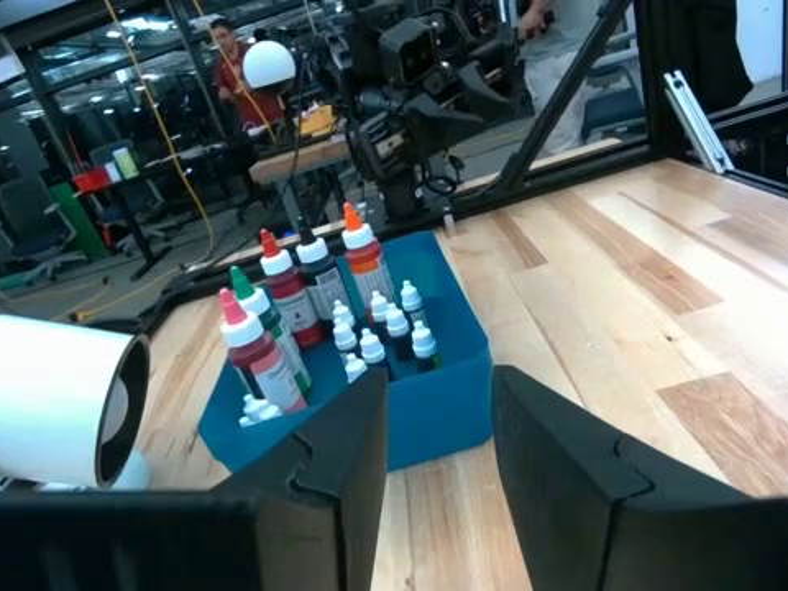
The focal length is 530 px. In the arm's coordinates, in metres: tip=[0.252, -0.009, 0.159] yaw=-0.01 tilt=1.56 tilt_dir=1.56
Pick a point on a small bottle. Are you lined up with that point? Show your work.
Small bottle: pixel (426, 347)
Going straight down, the gripper lands: below the image
Offset right in the image: about -0.021 m
Offset up in the image: about 0.265 m
Image right, in the arm's axes = (cos(yaw), sin(yaw)) = (cos(-0.01), sin(-0.01)) = (1.000, -0.010)
Image up, in the arm's axes = (-sin(yaw), cos(yaw)) = (0.010, 1.000)
Move = offset right * image right + offset up * image up = -0.021 * (1.000, -0.010) + 0.265 * (0.010, 1.000) = (-0.018, 0.265) m
Goal = tip + move = (0.252, -0.009) + (-0.018, 0.265) = (0.234, 0.256) m
Distance to move = sqrt((-0.018)^2 + 0.265^2) = 0.266 m
Lined up (within 0.02 m)? 0.266 >= 0.02, so no
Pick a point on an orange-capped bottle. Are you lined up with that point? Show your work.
Orange-capped bottle: pixel (366, 263)
Going straight down, the gripper lands: below the image
Offset right in the image: about -0.057 m
Offset up in the image: about 0.363 m
Image right, in the arm's axes = (cos(yaw), sin(yaw)) = (cos(-0.01), sin(-0.01)) = (1.000, -0.010)
Image up, in the arm's axes = (-sin(yaw), cos(yaw)) = (0.010, 1.000)
Move = offset right * image right + offset up * image up = -0.057 * (1.000, -0.010) + 0.363 * (0.010, 1.000) = (-0.053, 0.364) m
Goal = tip + move = (0.252, -0.009) + (-0.053, 0.364) = (0.199, 0.355) m
Distance to move = sqrt((-0.053)^2 + 0.364^2) = 0.368 m
Lined up (within 0.02 m)? 0.368 >= 0.02, so no
